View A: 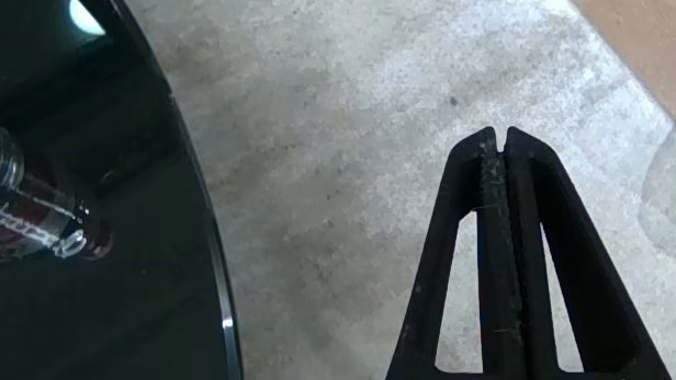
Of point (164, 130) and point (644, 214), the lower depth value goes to point (164, 130).
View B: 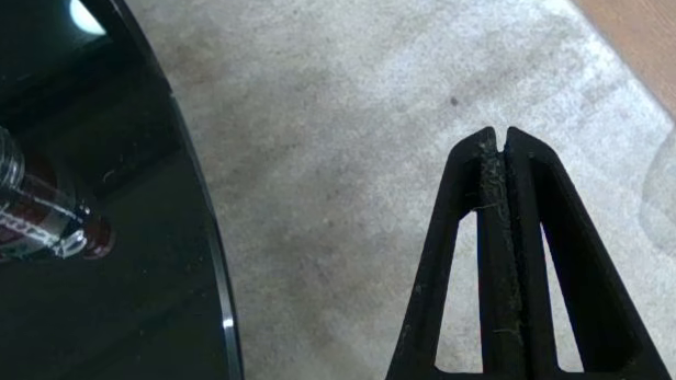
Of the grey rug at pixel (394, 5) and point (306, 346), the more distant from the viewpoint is the grey rug at pixel (394, 5).
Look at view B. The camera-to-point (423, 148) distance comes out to 79.0 cm.
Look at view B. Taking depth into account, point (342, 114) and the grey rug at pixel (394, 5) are 15.4 cm apart.
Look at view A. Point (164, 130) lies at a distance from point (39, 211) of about 6.5 cm.
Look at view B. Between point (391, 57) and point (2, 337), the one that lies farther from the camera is point (391, 57).
